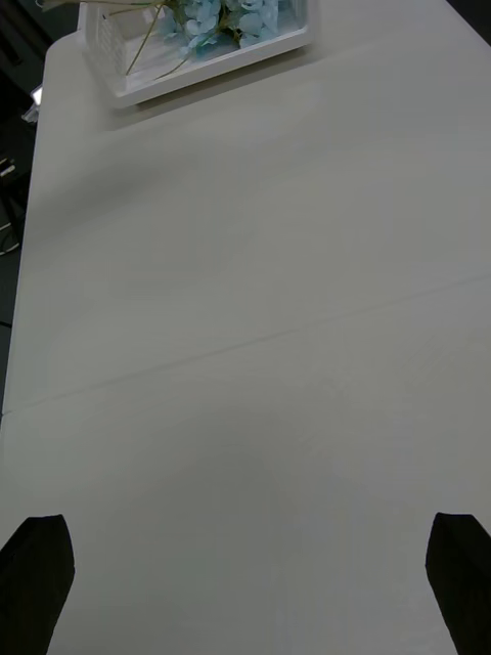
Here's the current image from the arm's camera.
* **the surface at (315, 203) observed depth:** 49.7 cm
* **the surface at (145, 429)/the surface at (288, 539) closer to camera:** the surface at (288, 539)
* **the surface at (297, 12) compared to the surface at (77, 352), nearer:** the surface at (77, 352)
